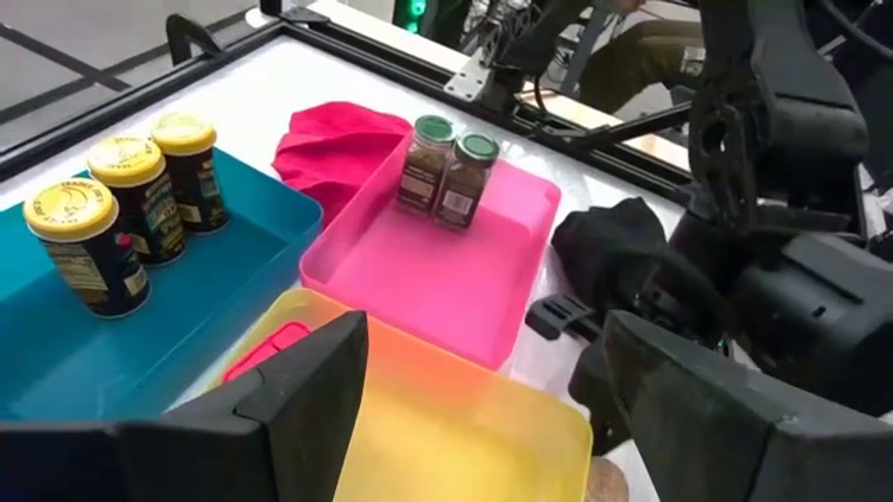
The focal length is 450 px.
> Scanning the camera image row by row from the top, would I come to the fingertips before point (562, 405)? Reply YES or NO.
YES.
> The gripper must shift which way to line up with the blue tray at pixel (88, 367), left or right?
Confirmed: left.
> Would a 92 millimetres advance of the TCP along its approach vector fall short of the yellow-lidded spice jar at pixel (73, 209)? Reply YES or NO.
YES
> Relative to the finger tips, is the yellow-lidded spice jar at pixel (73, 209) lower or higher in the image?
The yellow-lidded spice jar at pixel (73, 209) is higher in the image.
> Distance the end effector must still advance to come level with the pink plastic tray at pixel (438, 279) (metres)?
About 0.338 metres, forward only.
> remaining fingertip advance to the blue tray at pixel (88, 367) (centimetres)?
Around 19.4 centimetres to go.
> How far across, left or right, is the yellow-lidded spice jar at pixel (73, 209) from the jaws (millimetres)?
About 262 millimetres left.
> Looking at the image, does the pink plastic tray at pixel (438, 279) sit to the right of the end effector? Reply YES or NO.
NO
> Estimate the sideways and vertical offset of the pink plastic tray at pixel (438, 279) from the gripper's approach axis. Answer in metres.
Shift 0.023 metres left and 0.130 metres down.
